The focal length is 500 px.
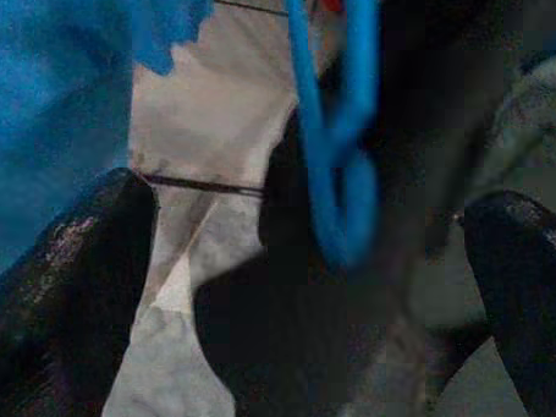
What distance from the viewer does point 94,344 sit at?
0.075m

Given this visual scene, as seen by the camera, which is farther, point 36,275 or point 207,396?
point 207,396

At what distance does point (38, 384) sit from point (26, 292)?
0.038 feet

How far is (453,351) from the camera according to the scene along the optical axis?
875mm

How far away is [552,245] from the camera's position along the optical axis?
77 mm

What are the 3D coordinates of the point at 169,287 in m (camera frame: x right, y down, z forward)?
(-0.181, 0.132, 0.835)

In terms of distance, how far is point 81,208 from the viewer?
7.9cm

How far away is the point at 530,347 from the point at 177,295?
2.580 ft

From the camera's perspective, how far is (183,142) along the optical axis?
3.300 ft

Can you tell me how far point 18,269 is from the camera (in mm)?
68

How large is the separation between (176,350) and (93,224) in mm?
748

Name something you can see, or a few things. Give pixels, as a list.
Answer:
- blue hanger (348,140)

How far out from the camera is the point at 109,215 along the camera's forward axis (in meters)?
0.080

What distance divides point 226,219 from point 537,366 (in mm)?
855

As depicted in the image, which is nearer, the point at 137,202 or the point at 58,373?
the point at 58,373

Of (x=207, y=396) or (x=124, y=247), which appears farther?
(x=207, y=396)

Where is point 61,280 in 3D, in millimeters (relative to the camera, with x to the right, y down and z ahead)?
(-29, 10, 67)

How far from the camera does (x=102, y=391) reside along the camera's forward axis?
0.078m
